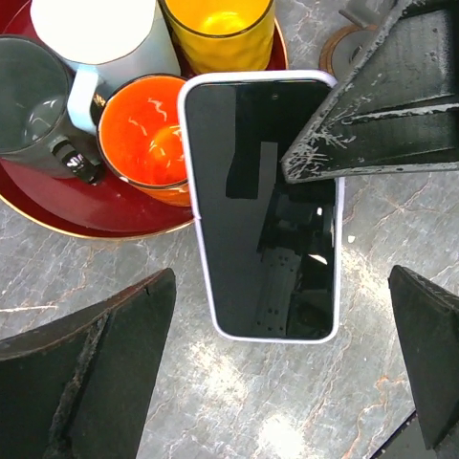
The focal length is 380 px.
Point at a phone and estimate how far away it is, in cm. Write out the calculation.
Position in the image: (262, 206)
Edges: (193, 214), (343, 201)
Size in the image = √((343 - 193)² + (214 - 201)²) = 151 px
Actual size ≈ 7.5 cm
Depth = focal length × actual size / size in the image = 380 × 7.5 / 151 = 18.9 cm
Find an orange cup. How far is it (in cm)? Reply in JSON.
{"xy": [142, 134], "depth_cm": 32.0}
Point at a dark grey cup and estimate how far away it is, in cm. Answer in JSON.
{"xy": [18, 100], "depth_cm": 31.1}
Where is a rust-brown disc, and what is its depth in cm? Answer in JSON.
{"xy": [338, 46], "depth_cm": 36.6}
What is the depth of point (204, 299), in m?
0.340
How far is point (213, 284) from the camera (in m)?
0.207
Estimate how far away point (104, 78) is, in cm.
26.1
